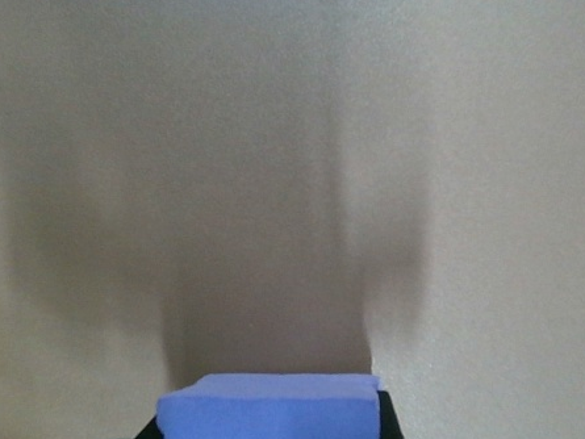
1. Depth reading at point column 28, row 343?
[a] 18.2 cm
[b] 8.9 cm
[a] 18.2 cm
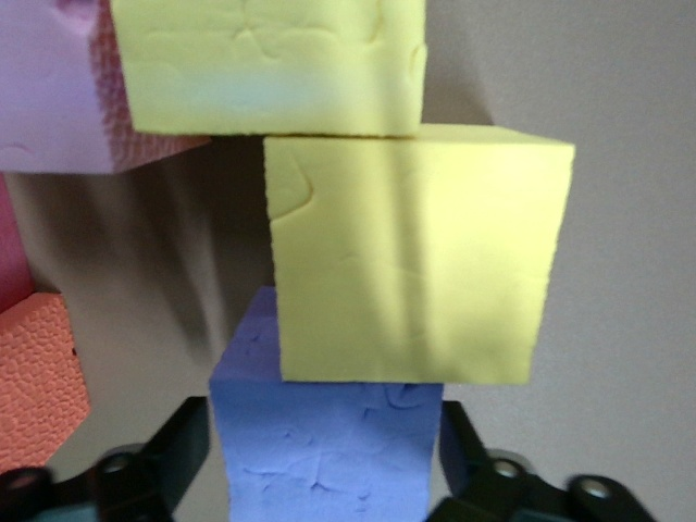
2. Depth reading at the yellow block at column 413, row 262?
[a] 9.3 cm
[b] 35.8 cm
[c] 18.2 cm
[a] 9.3 cm
